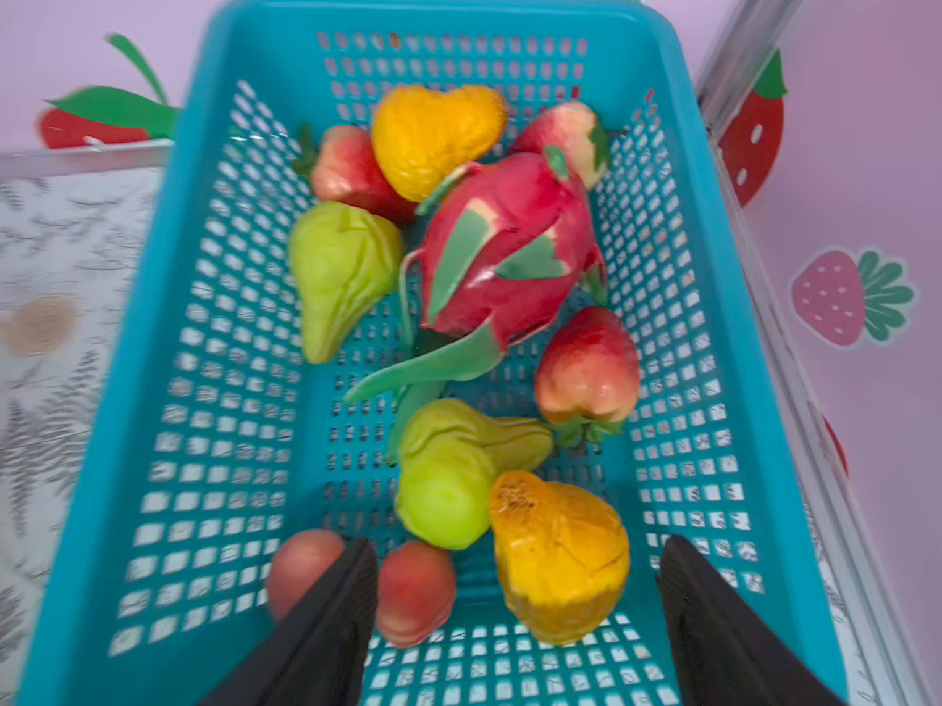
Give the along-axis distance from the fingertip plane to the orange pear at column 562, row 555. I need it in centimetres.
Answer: 5.3
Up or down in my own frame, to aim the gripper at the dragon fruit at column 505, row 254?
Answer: up
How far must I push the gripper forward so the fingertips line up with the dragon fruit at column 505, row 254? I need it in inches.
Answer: 5.3
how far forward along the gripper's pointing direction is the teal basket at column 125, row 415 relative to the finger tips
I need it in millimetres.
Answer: 63
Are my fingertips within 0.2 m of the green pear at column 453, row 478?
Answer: yes
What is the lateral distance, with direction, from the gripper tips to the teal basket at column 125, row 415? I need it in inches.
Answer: left: 5.7
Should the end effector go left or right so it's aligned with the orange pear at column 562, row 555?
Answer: right
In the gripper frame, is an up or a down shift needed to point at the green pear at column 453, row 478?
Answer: down
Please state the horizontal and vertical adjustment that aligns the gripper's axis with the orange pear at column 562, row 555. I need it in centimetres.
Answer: right: 2.0 and down: 7.2
